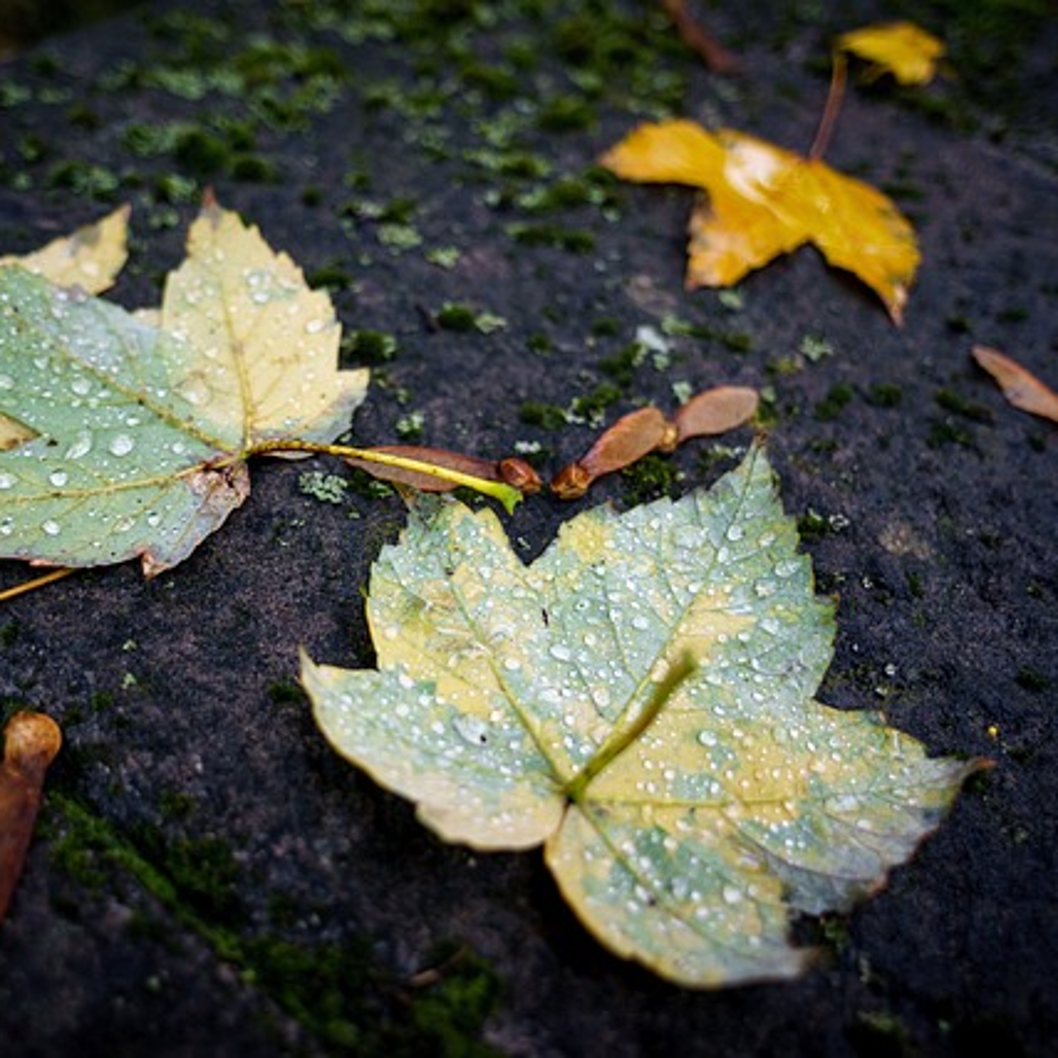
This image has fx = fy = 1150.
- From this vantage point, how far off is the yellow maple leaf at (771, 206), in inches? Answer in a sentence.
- The yellow maple leaf at (771, 206) is at a depth of 9.0 in.
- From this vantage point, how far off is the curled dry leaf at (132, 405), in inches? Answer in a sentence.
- The curled dry leaf at (132, 405) is at a depth of 6.7 in.
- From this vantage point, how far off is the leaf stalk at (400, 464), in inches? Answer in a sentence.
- The leaf stalk at (400, 464) is at a depth of 6.8 in.
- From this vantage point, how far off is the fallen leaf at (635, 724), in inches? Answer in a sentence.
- The fallen leaf at (635, 724) is at a depth of 5.2 in.
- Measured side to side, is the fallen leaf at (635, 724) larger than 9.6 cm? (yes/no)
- No.
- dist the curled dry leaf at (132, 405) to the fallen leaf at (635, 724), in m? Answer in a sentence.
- The distance from the curled dry leaf at (132, 405) to the fallen leaf at (635, 724) is 0.088 m.
